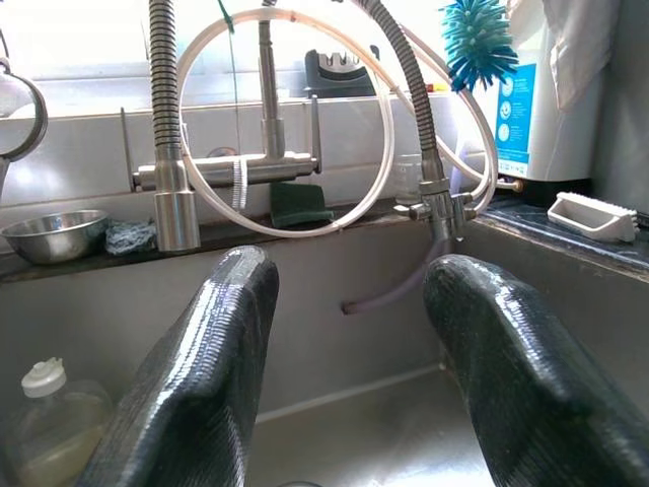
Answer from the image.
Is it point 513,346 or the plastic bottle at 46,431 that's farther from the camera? plastic bottle at 46,431
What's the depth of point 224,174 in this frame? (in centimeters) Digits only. 40.4
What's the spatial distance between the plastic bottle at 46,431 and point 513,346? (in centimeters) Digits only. 40.5
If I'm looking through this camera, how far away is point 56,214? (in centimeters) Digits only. 39.7
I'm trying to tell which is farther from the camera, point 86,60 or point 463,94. point 86,60
